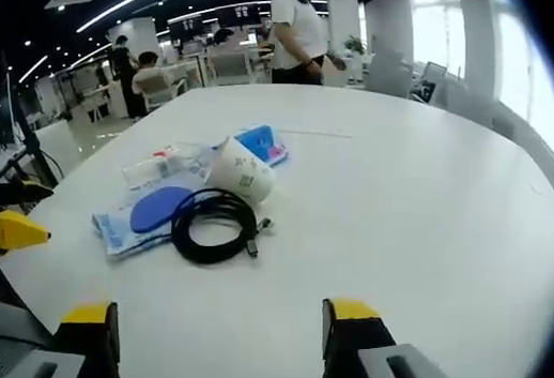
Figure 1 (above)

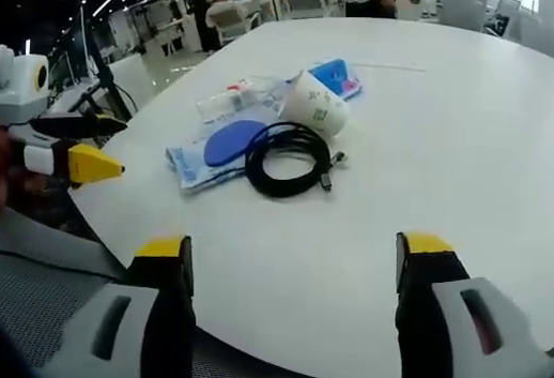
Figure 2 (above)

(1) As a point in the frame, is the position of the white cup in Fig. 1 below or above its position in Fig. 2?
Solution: below
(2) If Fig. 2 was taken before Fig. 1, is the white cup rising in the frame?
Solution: no
